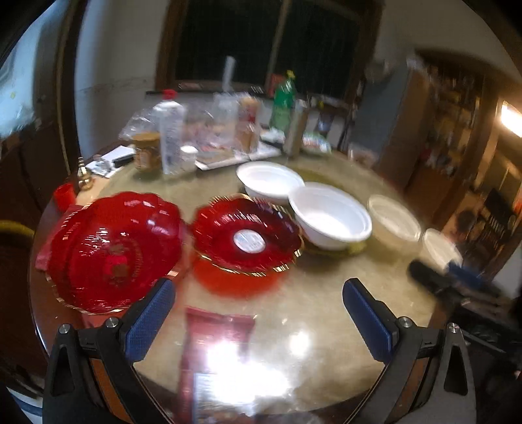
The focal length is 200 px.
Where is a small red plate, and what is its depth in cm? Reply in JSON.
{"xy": [246, 238], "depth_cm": 29.8}
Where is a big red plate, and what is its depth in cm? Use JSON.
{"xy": [111, 251], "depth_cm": 22.0}
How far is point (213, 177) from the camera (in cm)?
48.1
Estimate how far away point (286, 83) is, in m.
0.788
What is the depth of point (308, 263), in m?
0.326
